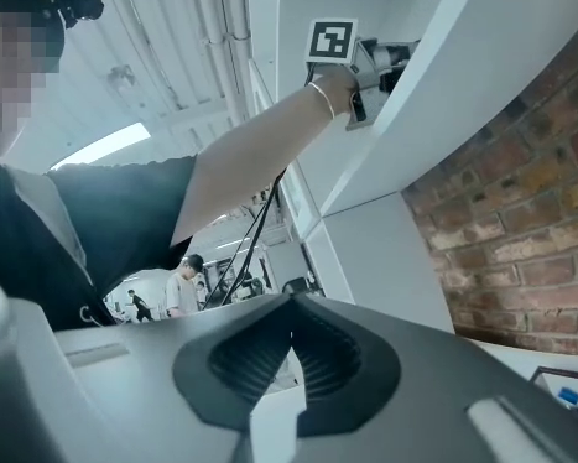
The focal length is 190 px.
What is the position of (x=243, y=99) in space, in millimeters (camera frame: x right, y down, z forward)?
(-421, -1165, 1407)

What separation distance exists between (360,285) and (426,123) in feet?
1.07

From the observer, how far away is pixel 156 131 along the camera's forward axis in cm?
148.7

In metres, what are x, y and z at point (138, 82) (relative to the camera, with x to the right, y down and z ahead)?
(-1.320, -1.223, 1.047)

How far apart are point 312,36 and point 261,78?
17.31 inches

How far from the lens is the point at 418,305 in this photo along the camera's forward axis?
1.224 ft

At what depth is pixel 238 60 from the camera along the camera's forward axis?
0.96 metres

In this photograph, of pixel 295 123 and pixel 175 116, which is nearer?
pixel 295 123

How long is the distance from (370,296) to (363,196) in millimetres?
212

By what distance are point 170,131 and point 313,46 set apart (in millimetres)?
1975

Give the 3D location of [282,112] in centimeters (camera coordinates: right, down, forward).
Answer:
(-0.9, -16.1, 22.3)

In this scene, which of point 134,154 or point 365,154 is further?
point 134,154

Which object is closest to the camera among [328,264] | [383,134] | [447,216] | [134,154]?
[383,134]

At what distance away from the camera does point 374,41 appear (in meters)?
0.14

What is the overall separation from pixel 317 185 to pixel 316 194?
0.085 ft

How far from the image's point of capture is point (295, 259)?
277.1cm

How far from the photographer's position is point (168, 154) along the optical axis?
208.1cm

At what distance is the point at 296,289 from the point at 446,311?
2.36m

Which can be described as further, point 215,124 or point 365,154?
point 215,124

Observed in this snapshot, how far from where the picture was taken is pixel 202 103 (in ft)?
5.08

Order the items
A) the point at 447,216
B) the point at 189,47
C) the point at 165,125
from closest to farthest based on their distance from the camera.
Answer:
the point at 447,216 → the point at 189,47 → the point at 165,125

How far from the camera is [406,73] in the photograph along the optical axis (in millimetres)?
87

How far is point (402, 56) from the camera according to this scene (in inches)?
5.83
